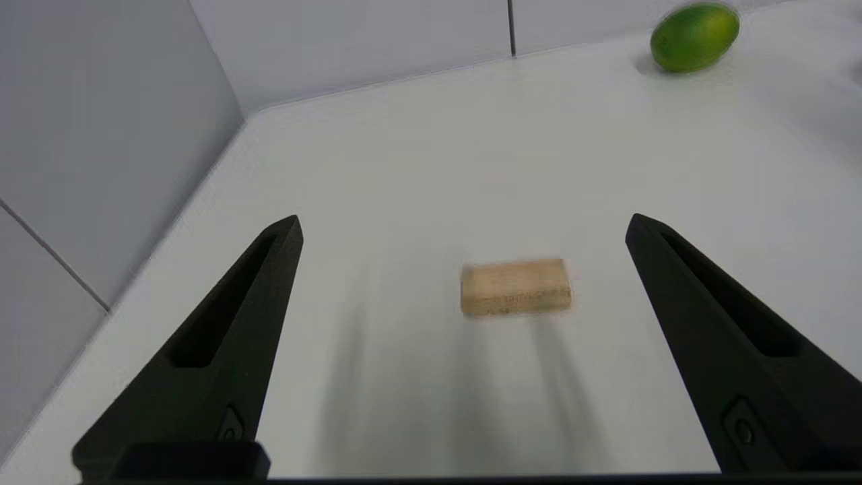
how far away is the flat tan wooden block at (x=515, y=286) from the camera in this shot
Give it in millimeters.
247
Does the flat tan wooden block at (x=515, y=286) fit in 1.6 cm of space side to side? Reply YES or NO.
NO
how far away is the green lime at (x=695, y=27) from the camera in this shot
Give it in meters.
0.418
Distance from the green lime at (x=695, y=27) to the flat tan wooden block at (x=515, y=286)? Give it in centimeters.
35.8
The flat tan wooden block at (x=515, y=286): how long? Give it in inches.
2.4
